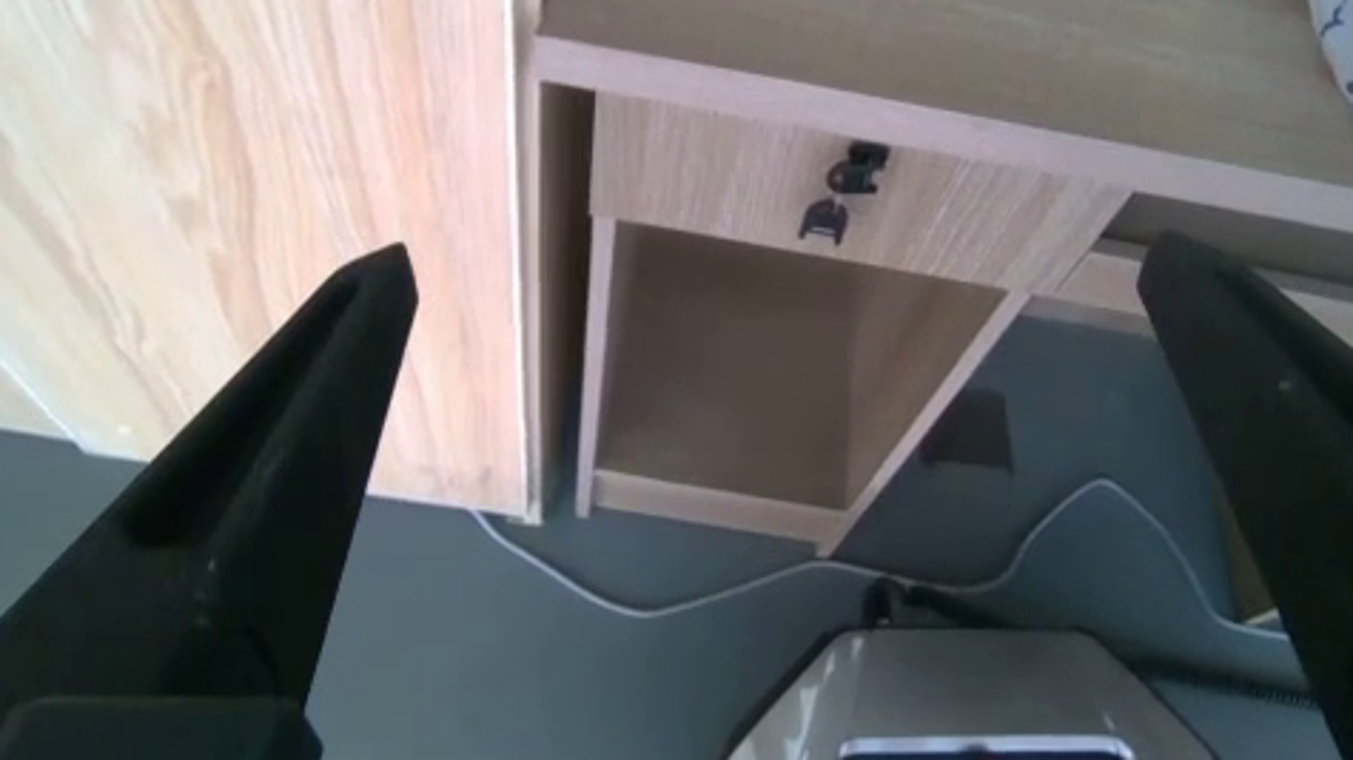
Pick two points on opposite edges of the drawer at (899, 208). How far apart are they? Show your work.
True size ≈ 28.5 cm
Endpoints: (598, 153), (1090, 244)
Size in pixels = sqrt((1090 - 598)^2 + (244 - 153)^2) = 500 px
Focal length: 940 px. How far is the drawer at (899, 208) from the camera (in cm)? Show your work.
Distance = focal length * true size / size in pixels = 940 * 28.5 / 500 = 53.6 cm
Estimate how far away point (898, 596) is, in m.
1.03
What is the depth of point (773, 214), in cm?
54.3
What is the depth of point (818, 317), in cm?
107.8
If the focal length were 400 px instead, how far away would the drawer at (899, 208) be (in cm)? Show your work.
Distance = focal length * true size / size in pixels = 400 * 28.5 / 500 = 22.8 cm
